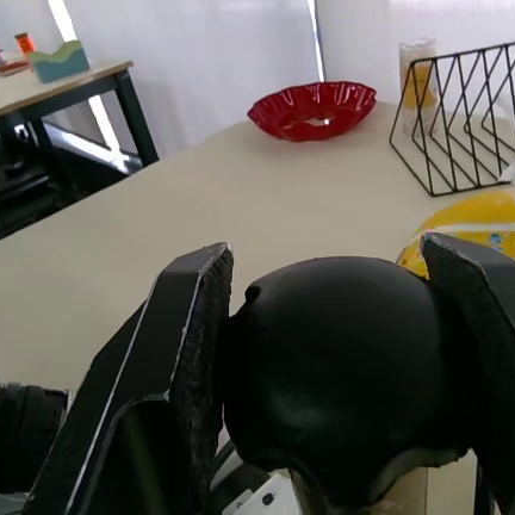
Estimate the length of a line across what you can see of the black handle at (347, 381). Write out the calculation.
Physical size ≈ 3.9 cm
Edges: (223, 392), (468, 371)
Size in pixels = √((468 − 223)² + (392 − 371)²) = 246 px
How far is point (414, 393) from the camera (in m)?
0.066
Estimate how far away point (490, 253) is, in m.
0.080
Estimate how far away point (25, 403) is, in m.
0.283
